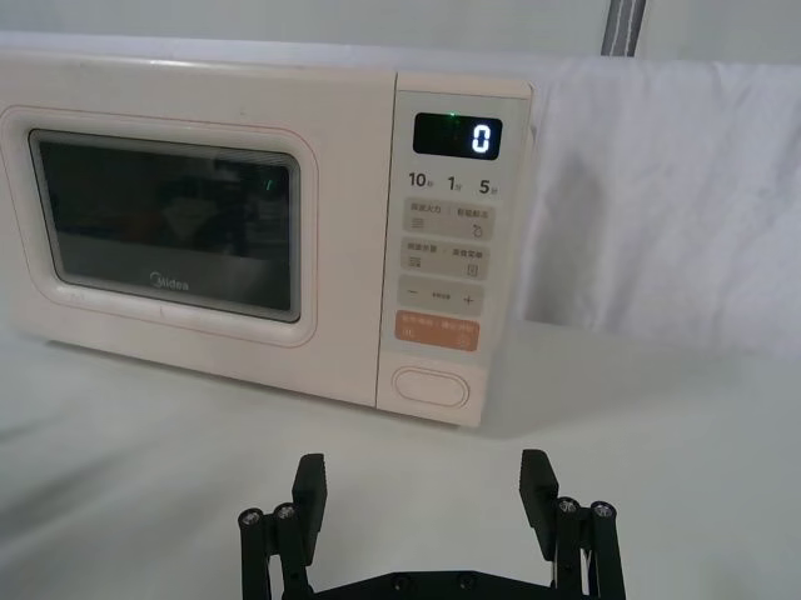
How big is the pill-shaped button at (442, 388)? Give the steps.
Actual size ≈ 5.5 cm
Edge pixels: (394, 381), (468, 393)
Size in pixels = √((468 − 394)² + (393 − 381)²) = 75 px
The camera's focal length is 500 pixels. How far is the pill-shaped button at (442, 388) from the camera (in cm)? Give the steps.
Depth = focal length × actual size / size in pixels = 500 × 5.5 / 75 = 36.7 cm
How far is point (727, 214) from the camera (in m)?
0.566
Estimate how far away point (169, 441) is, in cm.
35.0
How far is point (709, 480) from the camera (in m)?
0.358
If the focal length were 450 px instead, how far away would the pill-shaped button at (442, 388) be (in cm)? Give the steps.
Depth = focal length × actual size / size in pixels = 450 × 5.5 / 75 = 33.0 cm
